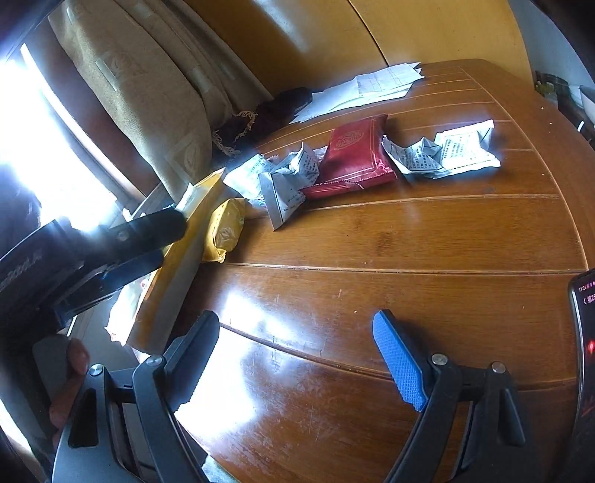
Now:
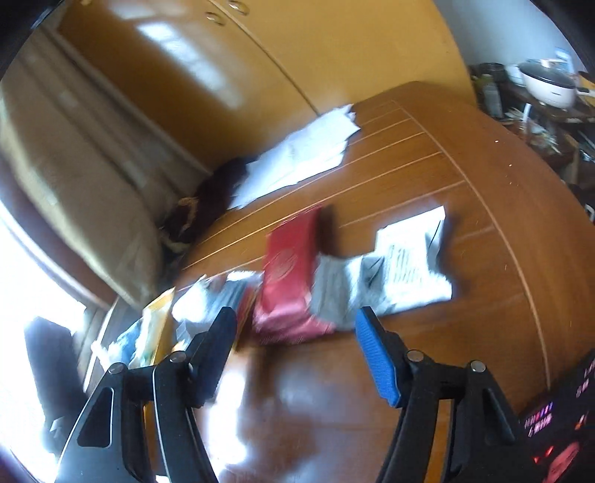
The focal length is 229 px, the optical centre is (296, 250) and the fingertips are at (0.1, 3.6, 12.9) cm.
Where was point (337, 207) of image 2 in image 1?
[399, 120]
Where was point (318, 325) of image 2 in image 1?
[384, 169]
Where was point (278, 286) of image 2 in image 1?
[344, 149]
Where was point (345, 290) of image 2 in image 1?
[408, 159]
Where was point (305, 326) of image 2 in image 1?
[369, 172]
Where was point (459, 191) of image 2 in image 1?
[506, 125]
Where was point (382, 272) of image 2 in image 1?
[440, 154]
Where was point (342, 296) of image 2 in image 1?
[404, 162]
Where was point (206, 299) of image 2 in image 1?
[263, 167]
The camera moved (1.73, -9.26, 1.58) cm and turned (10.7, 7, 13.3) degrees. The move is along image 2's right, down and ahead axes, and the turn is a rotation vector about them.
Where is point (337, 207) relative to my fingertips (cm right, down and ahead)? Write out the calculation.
Same point in image 1: (399, 120)
Lens distortion: too large to triangulate
Depth by eye ≈ 26.4 cm
Right of the camera = (x - centre x) * depth / focal length = (337 - 296) * 26.4 / 229 = 4.7 cm
Down from the camera = (y - centre y) * depth / focal length = (207 - 250) * 26.4 / 229 = -5.0 cm
From the fingertips = (right, down, depth) - fingertips = (4.7, -5.0, 26.4) - (0.1, 3.6, 12.9) = (4.6, -8.6, 13.5) cm
If I closed now, would that point be between the fingertips? no
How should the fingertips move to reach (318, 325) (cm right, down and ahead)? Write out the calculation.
Same point in image 1: (384, 169)
Lens distortion: too large to triangulate
Depth by eye ≈ 16.2 cm
Right of the camera ≈ 1.7 cm
Down from the camera ≈ 5.6 cm
From the fingertips = (right, down, depth) - fingertips = (1.7, 5.6, 16.2) - (0.1, 3.6, 12.9) = (1.6, 2.0, 3.3) cm
If I closed now, would that point be between the fingertips? no
